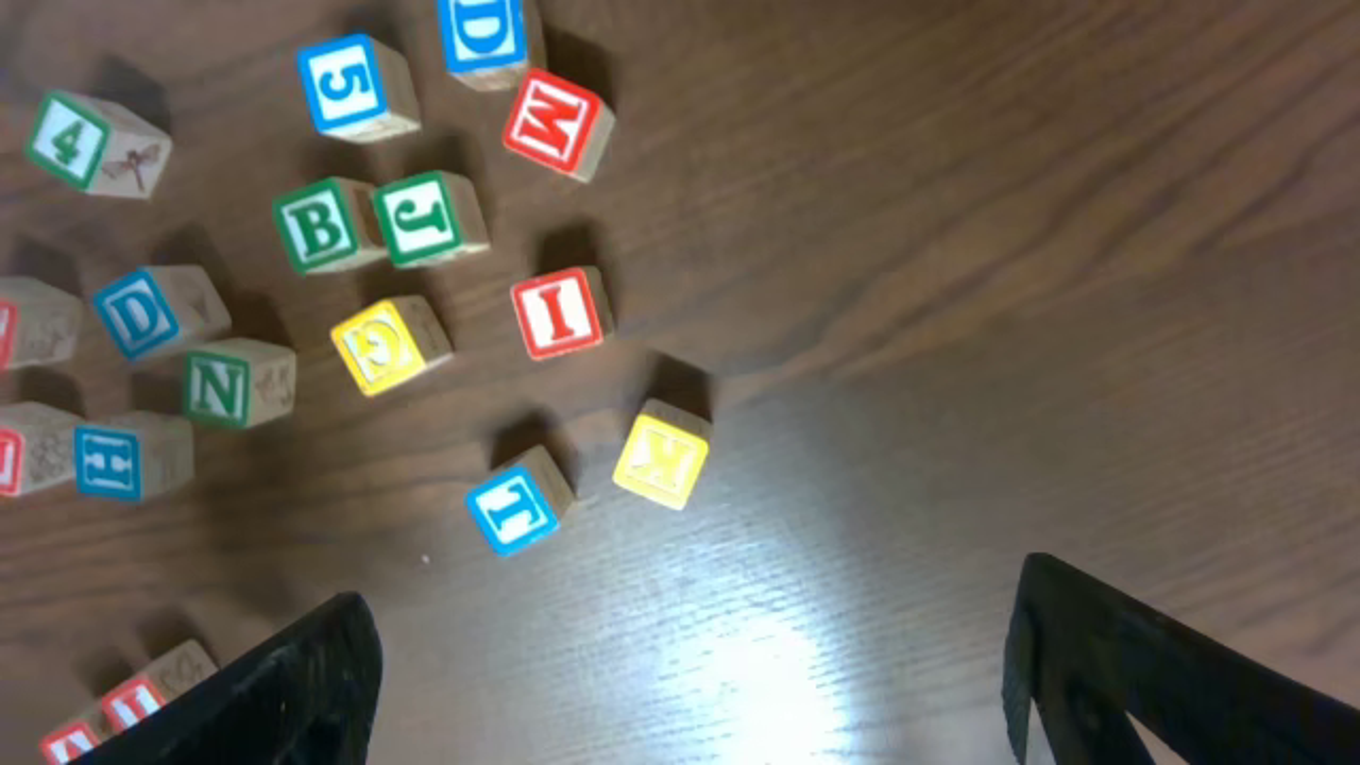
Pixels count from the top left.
The blue block located at (513, 513) is at a depth of 28.1 cm.
The estimated width of the yellow block located at (664, 457) is 3.1 cm.
The cube located at (355, 73) appears at a camera distance of 25.5 cm.
